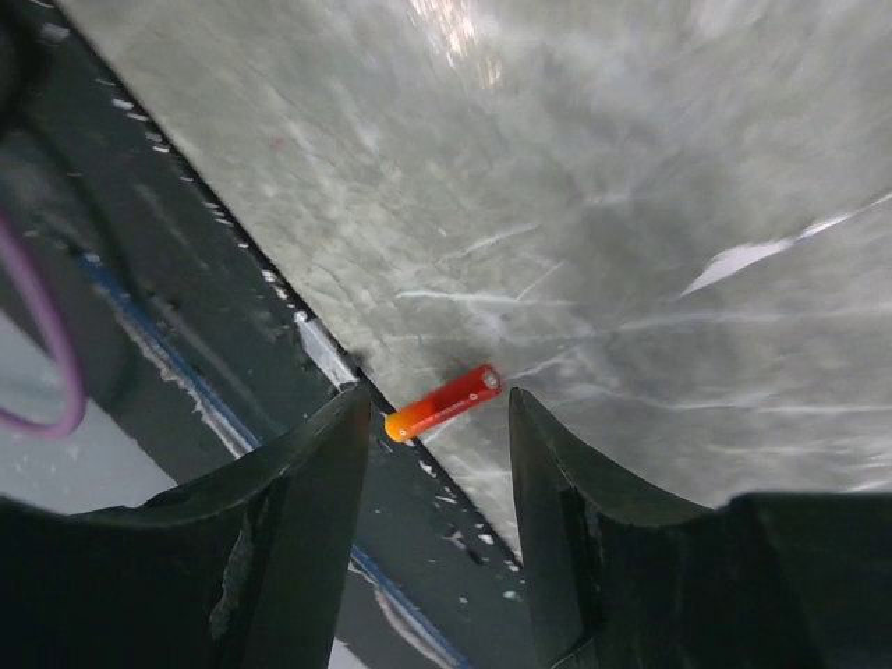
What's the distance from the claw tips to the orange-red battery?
Approximately 24 millimeters.
